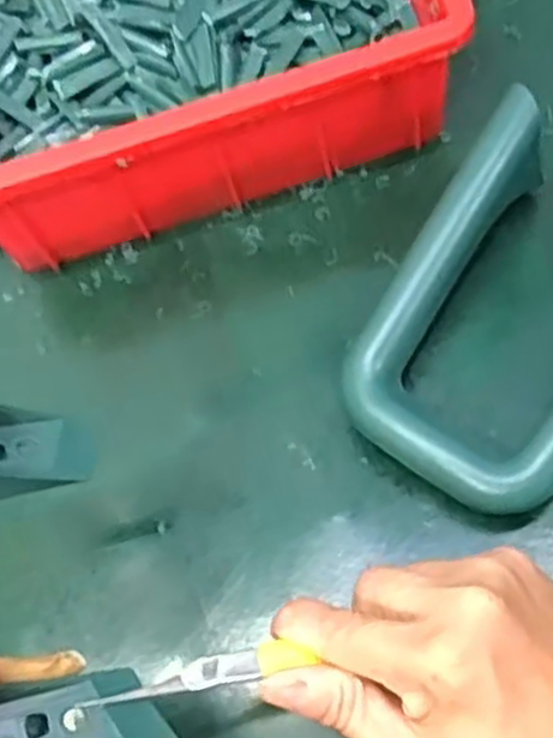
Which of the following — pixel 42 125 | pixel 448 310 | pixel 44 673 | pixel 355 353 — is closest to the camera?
pixel 44 673

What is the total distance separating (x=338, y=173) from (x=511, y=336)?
0.13 meters

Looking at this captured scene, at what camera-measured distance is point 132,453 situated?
1.247ft

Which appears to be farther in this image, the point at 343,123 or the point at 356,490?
the point at 343,123

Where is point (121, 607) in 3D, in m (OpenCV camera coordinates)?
(-0.066, 0.104, 0.355)

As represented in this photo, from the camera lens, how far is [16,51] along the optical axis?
461 millimetres

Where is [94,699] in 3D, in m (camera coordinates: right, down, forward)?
(-0.058, 0.106, 0.259)

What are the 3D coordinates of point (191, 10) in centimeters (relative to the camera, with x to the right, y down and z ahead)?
(-3.9, -17.3, 44.6)

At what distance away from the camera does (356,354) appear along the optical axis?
0.35 m

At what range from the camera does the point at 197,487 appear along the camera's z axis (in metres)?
0.37

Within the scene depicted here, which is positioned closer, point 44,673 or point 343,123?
point 44,673

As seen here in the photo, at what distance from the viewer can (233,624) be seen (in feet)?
1.13

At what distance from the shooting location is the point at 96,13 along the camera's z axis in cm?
44.7

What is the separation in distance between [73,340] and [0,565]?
0.362 ft

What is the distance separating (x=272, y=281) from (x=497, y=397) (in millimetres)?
123

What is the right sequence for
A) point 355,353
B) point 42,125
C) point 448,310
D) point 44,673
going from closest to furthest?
point 44,673
point 355,353
point 448,310
point 42,125

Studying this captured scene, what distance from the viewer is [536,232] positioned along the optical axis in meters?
0.41

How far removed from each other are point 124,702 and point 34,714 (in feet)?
0.09

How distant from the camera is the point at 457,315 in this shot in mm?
390

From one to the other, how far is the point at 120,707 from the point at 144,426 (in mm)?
148

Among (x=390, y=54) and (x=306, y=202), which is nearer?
(x=390, y=54)

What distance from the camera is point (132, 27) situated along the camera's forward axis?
1.470 feet

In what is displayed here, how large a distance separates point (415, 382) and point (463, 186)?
87 mm
